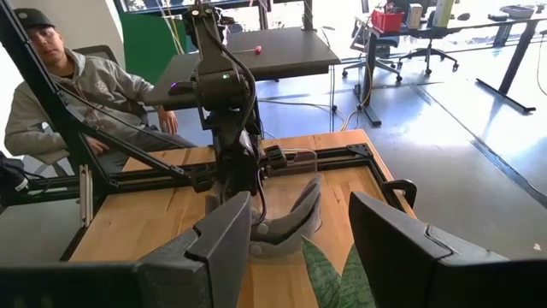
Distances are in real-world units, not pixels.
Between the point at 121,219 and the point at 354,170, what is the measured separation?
0.618 meters

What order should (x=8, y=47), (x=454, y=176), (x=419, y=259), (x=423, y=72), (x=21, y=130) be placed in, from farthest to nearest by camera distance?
(x=423, y=72) > (x=454, y=176) > (x=21, y=130) > (x=8, y=47) > (x=419, y=259)

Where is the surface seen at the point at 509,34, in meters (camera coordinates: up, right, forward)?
(1.627, 3.133, 3.686)

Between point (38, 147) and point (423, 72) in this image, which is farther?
point (423, 72)

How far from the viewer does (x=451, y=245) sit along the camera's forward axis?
6.4 centimetres

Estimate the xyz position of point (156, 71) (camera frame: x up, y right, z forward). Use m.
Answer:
(0.901, -1.301, 2.954)

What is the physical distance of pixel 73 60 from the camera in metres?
1.491

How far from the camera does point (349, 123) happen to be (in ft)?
8.831

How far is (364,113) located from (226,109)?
8.570ft

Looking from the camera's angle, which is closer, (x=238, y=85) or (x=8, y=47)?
(x=238, y=85)

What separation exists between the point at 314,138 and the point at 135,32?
282.8 centimetres

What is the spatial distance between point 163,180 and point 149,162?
70mm

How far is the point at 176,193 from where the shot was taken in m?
0.744

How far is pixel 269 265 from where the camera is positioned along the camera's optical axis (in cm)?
55.0

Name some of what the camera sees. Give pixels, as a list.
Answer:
- seated person (63, 81)

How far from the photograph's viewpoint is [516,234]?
1545mm

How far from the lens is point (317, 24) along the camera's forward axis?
5.048 feet

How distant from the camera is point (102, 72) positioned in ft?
5.166
